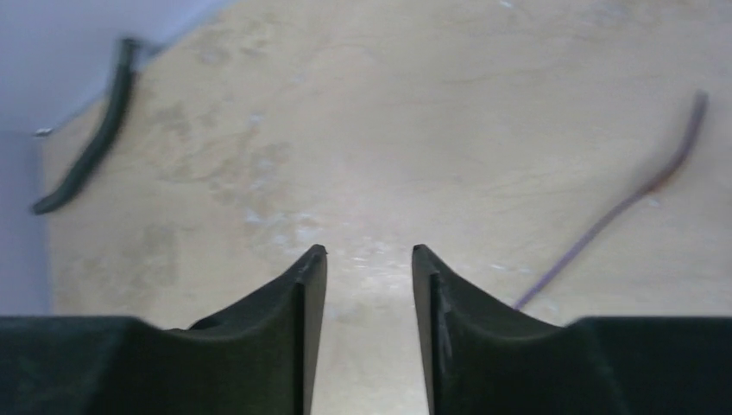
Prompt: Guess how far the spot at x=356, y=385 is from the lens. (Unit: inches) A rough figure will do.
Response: ~13 in.

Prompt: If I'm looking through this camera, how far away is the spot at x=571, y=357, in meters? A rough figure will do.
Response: ~0.04 m.

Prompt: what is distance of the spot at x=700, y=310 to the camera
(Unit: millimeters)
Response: ~207 mm.

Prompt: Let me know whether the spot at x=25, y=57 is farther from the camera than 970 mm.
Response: No.

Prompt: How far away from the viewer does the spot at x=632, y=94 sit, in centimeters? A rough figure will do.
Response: ~22 cm.

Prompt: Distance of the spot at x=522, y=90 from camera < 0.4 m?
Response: Yes.

